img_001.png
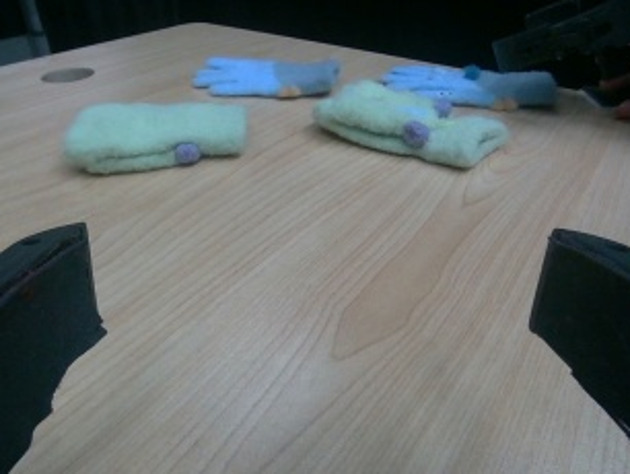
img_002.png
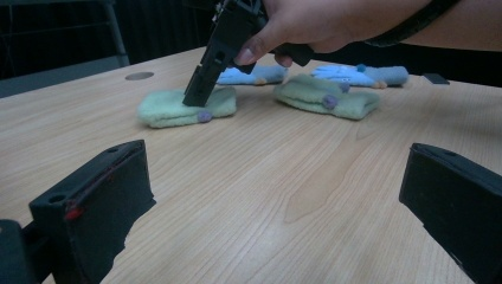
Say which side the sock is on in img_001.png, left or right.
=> left
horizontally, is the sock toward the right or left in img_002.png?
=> left
